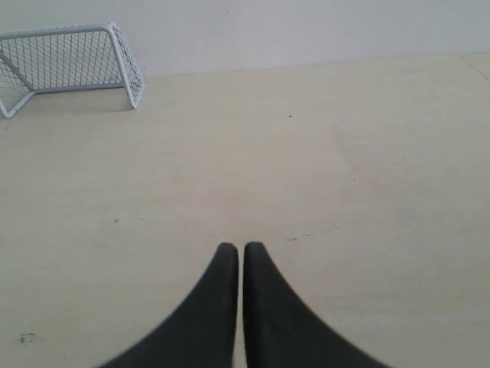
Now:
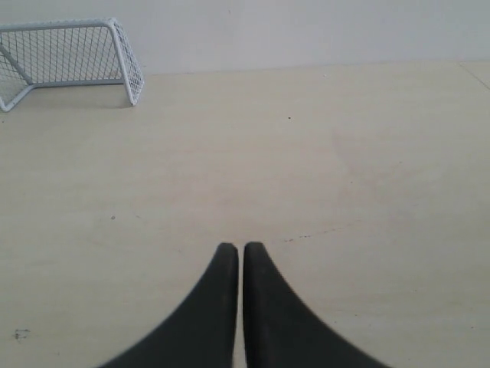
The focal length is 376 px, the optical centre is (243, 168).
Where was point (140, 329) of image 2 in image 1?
[144, 331]
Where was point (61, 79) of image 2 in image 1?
[62, 84]
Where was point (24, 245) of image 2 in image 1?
[28, 250]
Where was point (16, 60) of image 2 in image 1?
[17, 67]
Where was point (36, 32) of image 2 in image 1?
[36, 39]
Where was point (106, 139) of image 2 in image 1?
[108, 143]
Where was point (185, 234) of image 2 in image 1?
[188, 235]
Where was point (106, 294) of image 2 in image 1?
[110, 297]
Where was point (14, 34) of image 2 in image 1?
[14, 41]
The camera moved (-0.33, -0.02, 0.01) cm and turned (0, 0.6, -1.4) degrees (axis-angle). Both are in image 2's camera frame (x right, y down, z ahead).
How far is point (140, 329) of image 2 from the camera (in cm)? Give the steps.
In image 1: (144, 331)
Lens distortion: small
Without the rotation = (144, 331) rotated by (0, -0.6, 1.4) degrees = (136, 329)
Shift in x = 136 - 140 = -4 px, too small to triangulate
Estimated depth ≈ 28.9 cm
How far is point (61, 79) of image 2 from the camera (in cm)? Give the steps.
In image 1: (62, 84)
Lens distortion: small
Without the rotation = (62, 84) rotated by (0, -0.6, 1.4) degrees = (59, 79)
Shift in x = 59 - 61 = -2 px, too small to triangulate
Estimated depth ≈ 66.1 cm
